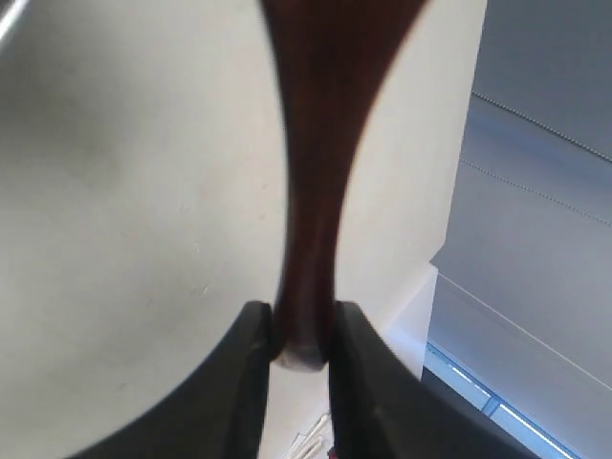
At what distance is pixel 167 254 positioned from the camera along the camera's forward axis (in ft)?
0.69

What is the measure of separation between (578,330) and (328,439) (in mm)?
735

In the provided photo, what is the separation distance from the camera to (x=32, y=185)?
0.488 feet

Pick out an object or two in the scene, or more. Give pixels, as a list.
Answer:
- spoon [320, 143]

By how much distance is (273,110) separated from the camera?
8.49 inches

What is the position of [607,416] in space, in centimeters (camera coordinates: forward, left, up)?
(125.2, -80.0, -54.6)

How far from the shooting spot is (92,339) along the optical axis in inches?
7.99

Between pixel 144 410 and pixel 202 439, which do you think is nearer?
pixel 202 439

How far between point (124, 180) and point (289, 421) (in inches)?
14.69

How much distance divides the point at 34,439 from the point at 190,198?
126 millimetres

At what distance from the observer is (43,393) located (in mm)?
198

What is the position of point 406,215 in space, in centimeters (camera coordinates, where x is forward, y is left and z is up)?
(43.0, -9.3, -0.5)

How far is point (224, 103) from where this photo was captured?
0.627ft

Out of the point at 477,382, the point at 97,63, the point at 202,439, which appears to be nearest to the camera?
the point at 202,439

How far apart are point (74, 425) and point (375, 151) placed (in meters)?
0.23

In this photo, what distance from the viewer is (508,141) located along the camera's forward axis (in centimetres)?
79.3

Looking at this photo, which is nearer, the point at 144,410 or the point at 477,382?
the point at 144,410

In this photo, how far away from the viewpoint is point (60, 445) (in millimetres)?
222
